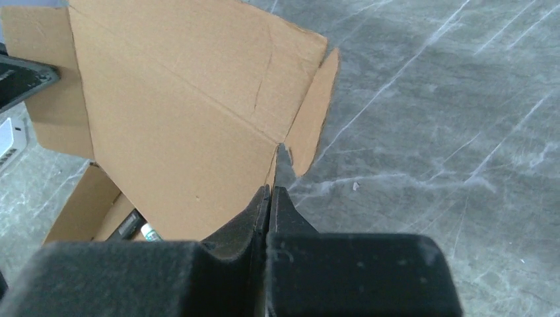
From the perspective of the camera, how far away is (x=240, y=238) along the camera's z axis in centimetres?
7.8

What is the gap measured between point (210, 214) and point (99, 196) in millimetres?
264

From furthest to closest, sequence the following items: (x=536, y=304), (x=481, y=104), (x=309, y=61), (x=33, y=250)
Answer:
(x=33, y=250) → (x=481, y=104) → (x=536, y=304) → (x=309, y=61)

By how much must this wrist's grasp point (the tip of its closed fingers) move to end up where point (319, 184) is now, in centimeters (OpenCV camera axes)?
(4.2, 1.1, 15.7)

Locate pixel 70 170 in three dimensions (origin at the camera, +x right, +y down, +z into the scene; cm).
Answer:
(-36.8, 2.3, 48.5)

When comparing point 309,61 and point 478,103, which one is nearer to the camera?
point 309,61

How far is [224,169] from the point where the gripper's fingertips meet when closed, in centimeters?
6.4

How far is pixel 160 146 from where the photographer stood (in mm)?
245

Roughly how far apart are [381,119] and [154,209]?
24.6 cm

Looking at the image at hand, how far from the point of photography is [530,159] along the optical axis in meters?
0.238

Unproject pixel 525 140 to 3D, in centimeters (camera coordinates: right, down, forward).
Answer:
(20.6, -1.4, 24.2)

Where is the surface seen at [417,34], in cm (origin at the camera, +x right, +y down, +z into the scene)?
(13.8, -12.9, 29.7)

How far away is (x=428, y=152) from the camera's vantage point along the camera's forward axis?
0.270 m

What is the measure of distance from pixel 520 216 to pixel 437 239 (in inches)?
2.60

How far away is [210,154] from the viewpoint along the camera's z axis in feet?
0.676

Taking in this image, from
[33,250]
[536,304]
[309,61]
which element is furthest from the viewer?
[33,250]

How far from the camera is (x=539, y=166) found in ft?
0.772

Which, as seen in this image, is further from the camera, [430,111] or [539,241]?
[430,111]

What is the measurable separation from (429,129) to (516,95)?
0.076 m

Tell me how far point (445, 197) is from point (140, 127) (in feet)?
0.927

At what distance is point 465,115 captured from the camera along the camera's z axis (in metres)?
0.264

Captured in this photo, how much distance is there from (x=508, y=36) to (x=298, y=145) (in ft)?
0.835

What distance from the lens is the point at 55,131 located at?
325mm

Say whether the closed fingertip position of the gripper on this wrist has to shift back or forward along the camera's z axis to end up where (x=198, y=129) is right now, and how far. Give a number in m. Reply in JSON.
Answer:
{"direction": "forward", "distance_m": 0.058}

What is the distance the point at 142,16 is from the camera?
0.215 meters

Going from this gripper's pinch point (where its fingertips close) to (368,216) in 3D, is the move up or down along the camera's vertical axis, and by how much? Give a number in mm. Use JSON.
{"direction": "down", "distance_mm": 39}
